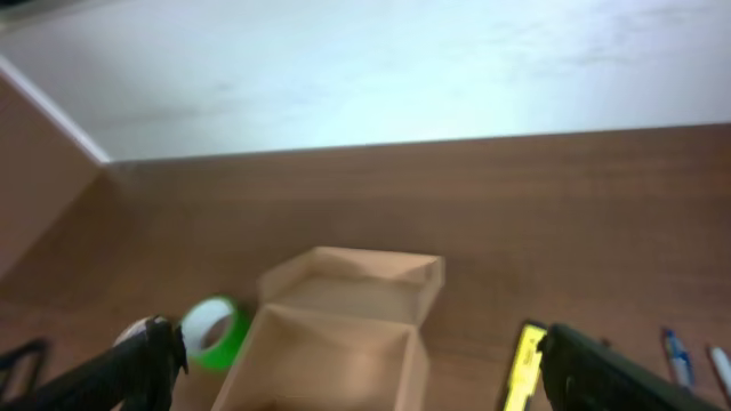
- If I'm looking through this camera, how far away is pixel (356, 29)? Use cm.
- 60 cm
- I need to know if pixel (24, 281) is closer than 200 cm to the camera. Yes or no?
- Yes
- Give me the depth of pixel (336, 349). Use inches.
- 19 in
